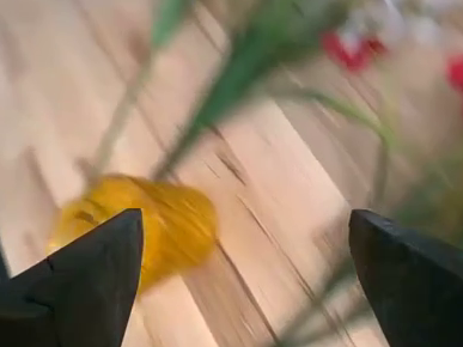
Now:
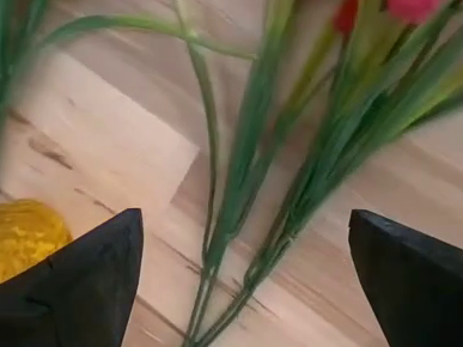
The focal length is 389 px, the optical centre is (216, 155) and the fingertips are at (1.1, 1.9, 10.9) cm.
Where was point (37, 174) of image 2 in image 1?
[212, 175]
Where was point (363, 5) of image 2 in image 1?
out of view
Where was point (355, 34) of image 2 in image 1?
out of view
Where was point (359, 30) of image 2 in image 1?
out of view
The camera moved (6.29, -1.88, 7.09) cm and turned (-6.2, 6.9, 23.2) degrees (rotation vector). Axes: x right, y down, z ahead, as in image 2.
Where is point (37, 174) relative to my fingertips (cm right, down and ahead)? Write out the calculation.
Same point in image 1: (212, 175)
Lens distortion: small
Corrected for the turn = (212, 175) rotated by (6.2, -6.9, -23.2) degrees = (166, 143)
Parallax in x = 166 - 37 = 129 px
Pixels from centre = 166 - 216 = -50 px
Depth = (focal length * move right - pixels from centre * move ahead) / parallax = (389 * 6.29 - (-50) * 7.09) / 129 = (2446.81 - (-354.5)) / 129 = 2801.31 / 129 = 21.7 cm
Right of the camera = (x - centre x) * depth / focal length = (37 - 216) * 21.7 / 389 = -10.0 cm
Down from the camera = (y - centre y) * depth / focal length = (174 - 155) * 21.7 / 389 = 1.1 cm
From the fingertips = (right, down, depth) - fingertips = (-10.0, 1.1, 21.7) - (1.1, 1.9, 10.9) = (-11.1, -0.8, 10.8) cm
Is that point where the fingertips would close? no
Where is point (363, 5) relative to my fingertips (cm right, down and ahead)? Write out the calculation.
Same point in image 1: out of view, so can't triangulate
Depth by eye: about 12.8 cm
Right of the camera = (x - centre x) * depth / focal length = (363 - 216) * 12.8 / 389 = 4.8 cm
Down from the camera = (y - centre y) * depth / focal length = (5 - 155) * 12.8 / 389 = -4.9 cm
From the fingertips = (right, down, depth) - fingertips = (4.8, -4.9, 12.8) - (1.1, 1.9, 10.9) = (3.7, -6.8, 1.9) cm
Is that point where the fingertips would close? no
